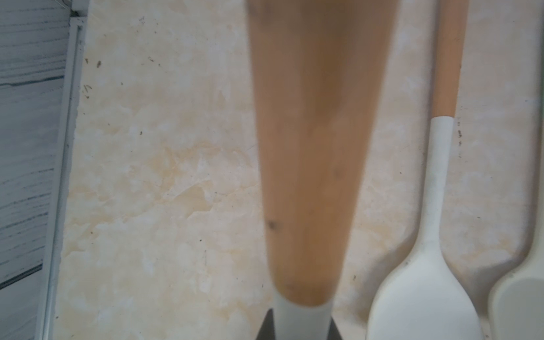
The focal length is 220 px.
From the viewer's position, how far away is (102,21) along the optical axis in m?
0.290

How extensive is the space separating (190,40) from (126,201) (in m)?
0.176

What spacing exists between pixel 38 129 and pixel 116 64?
0.126m

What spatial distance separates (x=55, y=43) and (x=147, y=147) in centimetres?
19.2

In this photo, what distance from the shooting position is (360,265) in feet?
0.612

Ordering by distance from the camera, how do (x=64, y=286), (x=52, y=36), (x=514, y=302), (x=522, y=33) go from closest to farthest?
(x=514, y=302) < (x=522, y=33) < (x=64, y=286) < (x=52, y=36)

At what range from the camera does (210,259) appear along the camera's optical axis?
219 mm

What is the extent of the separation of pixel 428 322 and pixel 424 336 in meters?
0.010

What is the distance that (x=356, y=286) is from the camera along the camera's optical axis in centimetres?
18.4

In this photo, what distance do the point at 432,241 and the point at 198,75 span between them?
0.272 meters

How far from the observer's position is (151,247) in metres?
0.235

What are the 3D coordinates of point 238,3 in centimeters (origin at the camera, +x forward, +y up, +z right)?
(25.4, 16.4, -3.3)

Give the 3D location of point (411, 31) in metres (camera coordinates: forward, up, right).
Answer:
(0.208, 0.121, 0.133)

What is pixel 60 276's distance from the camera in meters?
0.254

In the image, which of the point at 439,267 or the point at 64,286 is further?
the point at 64,286

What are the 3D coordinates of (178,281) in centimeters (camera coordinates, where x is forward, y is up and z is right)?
(22.3, -10.6, -9.3)

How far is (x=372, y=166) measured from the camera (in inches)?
7.75

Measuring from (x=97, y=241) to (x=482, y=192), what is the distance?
381 mm

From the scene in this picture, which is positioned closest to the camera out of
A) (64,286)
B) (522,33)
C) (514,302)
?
(514,302)

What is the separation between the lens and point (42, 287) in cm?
26.7

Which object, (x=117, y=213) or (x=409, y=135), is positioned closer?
(x=409, y=135)

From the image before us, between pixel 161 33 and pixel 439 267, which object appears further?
pixel 161 33

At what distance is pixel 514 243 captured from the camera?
162 mm
